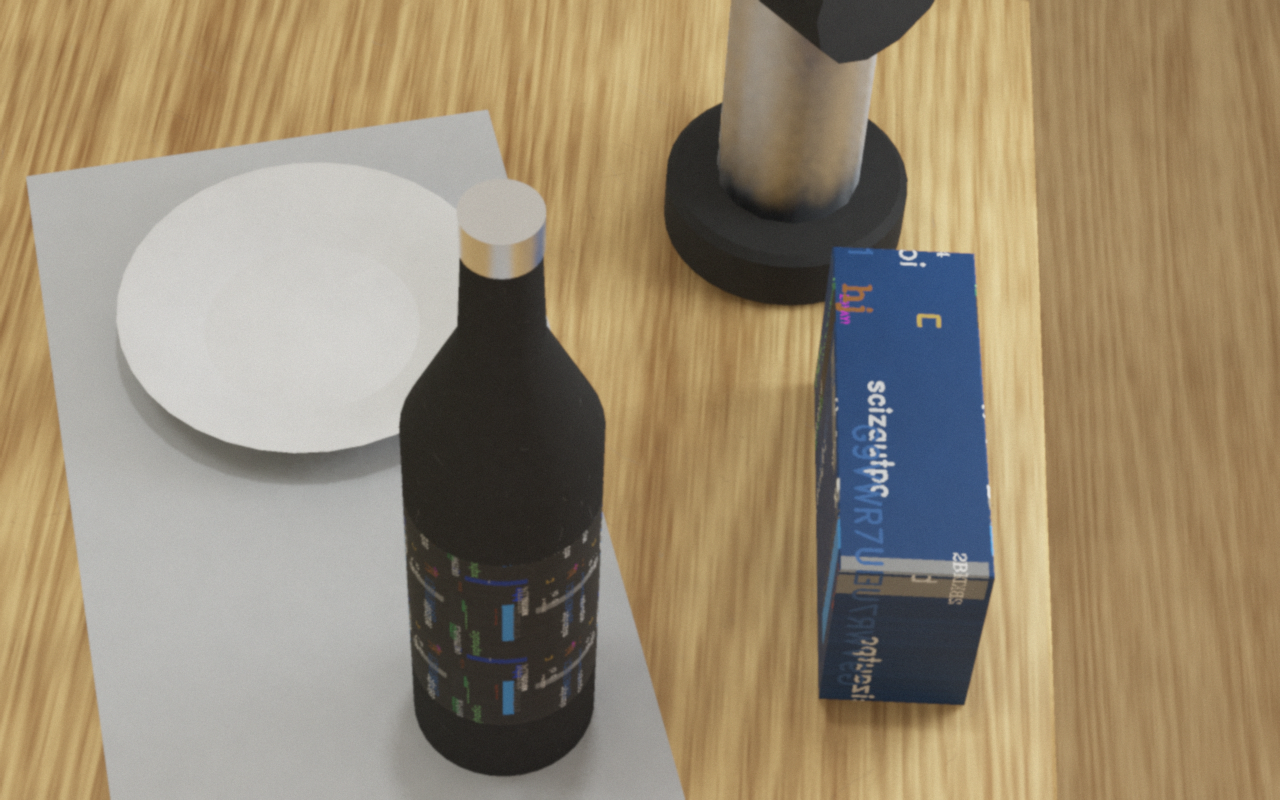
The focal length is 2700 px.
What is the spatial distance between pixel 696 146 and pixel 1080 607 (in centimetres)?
75.5

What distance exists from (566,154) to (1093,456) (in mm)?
800

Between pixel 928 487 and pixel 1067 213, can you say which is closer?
pixel 928 487

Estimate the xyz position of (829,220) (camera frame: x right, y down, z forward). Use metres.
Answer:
(0.089, -0.084, 1.268)

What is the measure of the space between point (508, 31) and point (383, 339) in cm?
21.9

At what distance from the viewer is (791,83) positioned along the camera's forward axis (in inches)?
47.11

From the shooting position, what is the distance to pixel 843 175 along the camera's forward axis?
4.119 ft

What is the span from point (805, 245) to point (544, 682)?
290 mm

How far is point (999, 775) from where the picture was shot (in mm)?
1123

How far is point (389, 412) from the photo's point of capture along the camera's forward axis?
3.977 feet

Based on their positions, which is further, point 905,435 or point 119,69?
point 119,69

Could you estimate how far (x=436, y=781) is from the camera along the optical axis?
111.0cm

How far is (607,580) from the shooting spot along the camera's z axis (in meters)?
1.18

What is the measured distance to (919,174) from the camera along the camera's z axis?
1.34 m

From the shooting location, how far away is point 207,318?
1.26 meters

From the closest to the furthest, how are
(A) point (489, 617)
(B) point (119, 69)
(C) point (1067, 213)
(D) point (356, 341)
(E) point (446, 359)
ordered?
(E) point (446, 359) < (A) point (489, 617) < (D) point (356, 341) < (B) point (119, 69) < (C) point (1067, 213)

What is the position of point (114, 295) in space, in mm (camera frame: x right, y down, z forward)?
(-247, -49, 1268)
